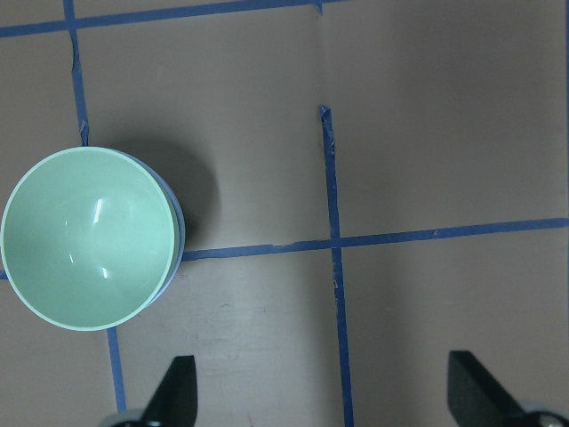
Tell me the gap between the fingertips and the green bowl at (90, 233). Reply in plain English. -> roughly 32.6 centimetres
